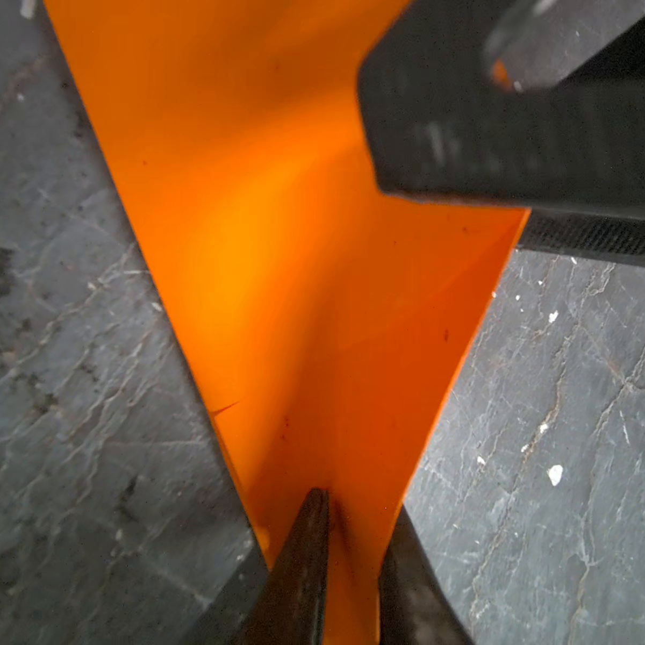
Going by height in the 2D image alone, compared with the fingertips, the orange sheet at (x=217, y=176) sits higher.
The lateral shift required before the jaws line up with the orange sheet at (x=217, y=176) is 3.2cm to the left.
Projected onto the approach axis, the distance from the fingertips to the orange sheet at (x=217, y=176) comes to 3.3cm.
